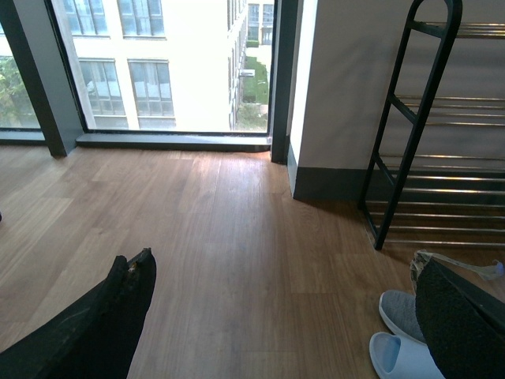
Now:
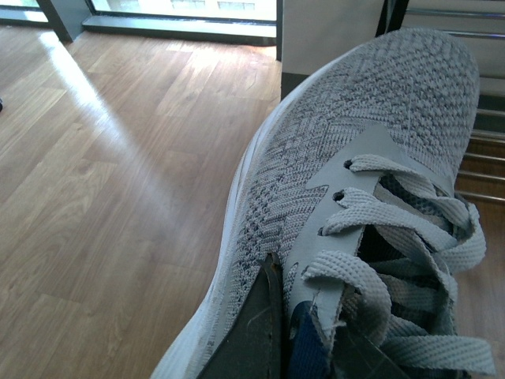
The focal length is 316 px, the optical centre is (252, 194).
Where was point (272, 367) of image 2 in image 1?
on the gripper
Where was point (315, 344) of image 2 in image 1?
on the gripper
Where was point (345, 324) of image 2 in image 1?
on the gripper
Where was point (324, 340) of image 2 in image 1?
on the gripper
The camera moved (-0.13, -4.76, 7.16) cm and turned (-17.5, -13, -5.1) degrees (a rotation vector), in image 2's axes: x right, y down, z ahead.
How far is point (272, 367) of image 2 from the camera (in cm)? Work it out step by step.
In image 1: it moves with the camera, so can't triangulate
Depth ≈ 5.6 cm
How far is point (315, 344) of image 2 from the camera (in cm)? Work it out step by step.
In image 1: it moves with the camera, so can't triangulate
Depth ≈ 6.2 cm
